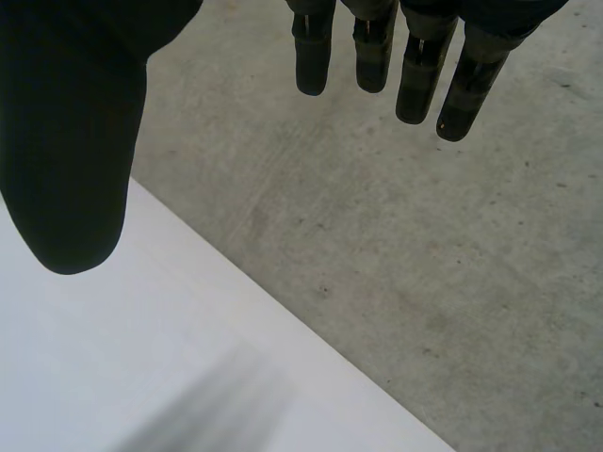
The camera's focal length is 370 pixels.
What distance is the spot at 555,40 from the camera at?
Close to 54.6 cm.
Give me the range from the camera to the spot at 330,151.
Its depth is about 66.4 cm.
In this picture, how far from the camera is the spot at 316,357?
Somewhere near 61.8 cm.
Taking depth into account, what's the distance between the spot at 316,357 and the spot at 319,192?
About 28.5 cm apart.
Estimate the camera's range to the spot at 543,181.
56.3 cm or so.
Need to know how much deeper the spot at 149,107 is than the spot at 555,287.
Close to 21.4 cm.
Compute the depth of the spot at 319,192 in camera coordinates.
I'd estimate 67.5 cm.
